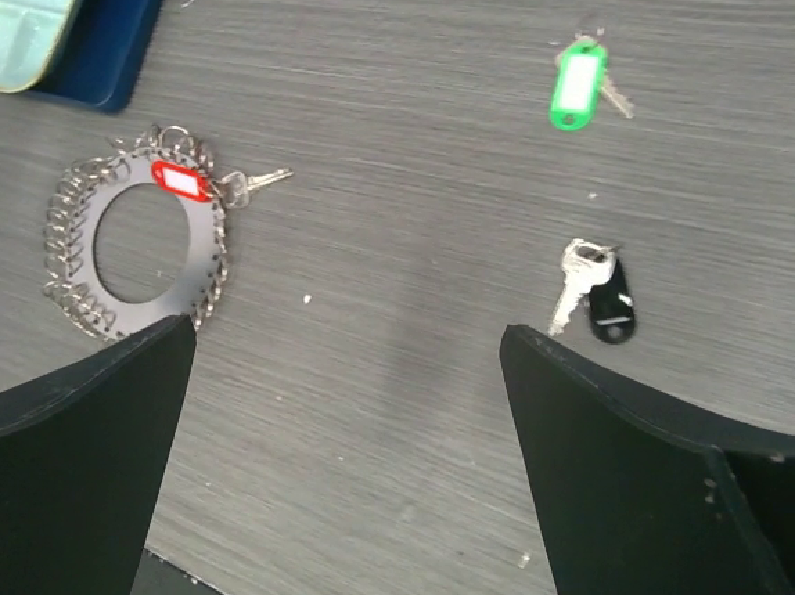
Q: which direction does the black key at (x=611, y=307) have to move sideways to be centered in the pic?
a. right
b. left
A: b
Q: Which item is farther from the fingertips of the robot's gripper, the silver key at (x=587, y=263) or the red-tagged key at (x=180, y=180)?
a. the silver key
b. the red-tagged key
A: b
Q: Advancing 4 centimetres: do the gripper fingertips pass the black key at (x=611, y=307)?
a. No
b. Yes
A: a
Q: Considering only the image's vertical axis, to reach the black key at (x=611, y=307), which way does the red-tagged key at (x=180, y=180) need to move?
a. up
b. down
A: b
